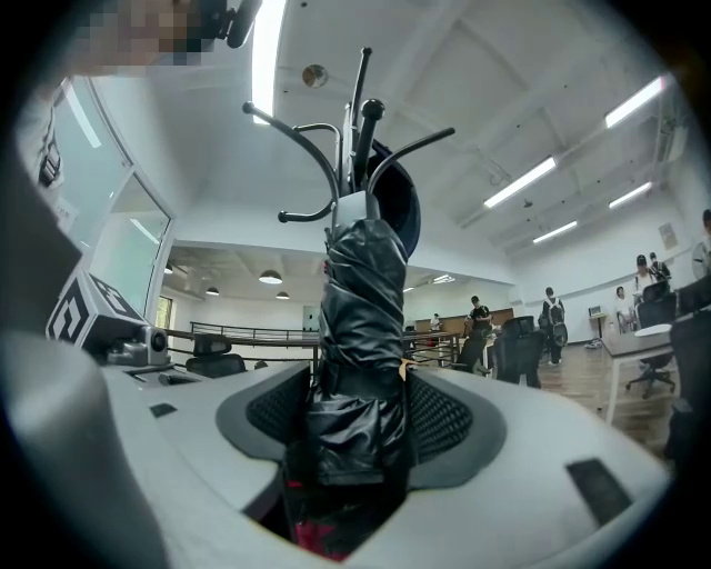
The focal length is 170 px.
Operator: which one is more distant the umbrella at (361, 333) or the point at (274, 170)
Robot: The point at (274, 170) is further away.
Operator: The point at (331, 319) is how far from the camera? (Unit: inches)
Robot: It's about 3.9 inches away.
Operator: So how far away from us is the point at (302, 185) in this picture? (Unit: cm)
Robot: That's 234.0 centimeters.
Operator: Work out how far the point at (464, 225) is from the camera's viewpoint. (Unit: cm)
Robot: Roughly 324.0 centimeters.
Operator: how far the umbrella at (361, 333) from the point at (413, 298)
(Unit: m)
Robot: Roughly 5.207 meters in a straight line.
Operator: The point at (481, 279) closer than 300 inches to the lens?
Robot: yes
